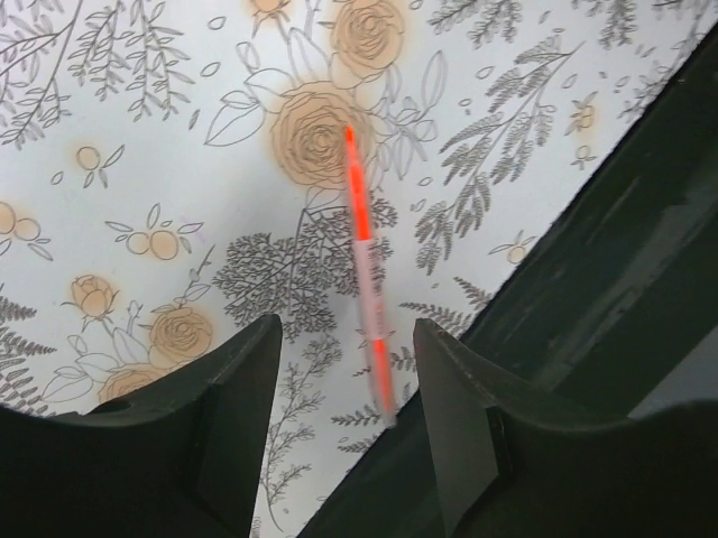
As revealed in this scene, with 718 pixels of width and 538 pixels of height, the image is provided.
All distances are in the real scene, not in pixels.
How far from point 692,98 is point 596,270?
0.274ft

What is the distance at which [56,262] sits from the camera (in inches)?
6.99

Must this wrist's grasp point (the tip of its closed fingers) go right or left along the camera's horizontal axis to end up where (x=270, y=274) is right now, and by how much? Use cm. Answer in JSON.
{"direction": "left", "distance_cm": 3.3}

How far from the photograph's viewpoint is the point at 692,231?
21.4 cm

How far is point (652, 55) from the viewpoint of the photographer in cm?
17.9

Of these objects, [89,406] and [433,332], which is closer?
[433,332]

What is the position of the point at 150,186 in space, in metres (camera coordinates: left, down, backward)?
(0.078, -0.034, -0.172)

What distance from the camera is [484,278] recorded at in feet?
0.680

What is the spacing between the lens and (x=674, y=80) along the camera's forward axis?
0.603 feet

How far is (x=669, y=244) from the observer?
0.215 metres

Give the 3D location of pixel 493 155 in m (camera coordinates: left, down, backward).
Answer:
(-0.060, -0.050, -0.185)

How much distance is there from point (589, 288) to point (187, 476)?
0.209m

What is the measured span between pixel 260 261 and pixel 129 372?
0.082 m

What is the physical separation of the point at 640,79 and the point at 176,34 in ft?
0.605

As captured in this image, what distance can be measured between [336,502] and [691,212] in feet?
0.785

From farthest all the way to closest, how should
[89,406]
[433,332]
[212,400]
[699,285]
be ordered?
[699,285] > [89,406] > [433,332] > [212,400]

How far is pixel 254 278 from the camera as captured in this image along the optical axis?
0.629 feet

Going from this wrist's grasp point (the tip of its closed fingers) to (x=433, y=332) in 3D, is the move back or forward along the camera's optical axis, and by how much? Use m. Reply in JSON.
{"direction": "back", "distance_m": 0.025}

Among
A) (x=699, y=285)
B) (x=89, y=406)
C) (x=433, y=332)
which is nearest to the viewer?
(x=433, y=332)

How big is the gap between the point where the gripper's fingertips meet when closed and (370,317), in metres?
0.059

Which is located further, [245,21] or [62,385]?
[62,385]

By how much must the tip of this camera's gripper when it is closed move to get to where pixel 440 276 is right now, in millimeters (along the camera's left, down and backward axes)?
(-43, -16, -54)

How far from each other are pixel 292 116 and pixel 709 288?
230mm

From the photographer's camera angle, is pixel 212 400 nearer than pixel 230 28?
Yes

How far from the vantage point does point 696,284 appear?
0.742 ft

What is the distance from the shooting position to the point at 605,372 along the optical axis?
0.787 ft

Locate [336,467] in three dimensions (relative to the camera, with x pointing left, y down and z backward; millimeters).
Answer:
(8, 107, -240)
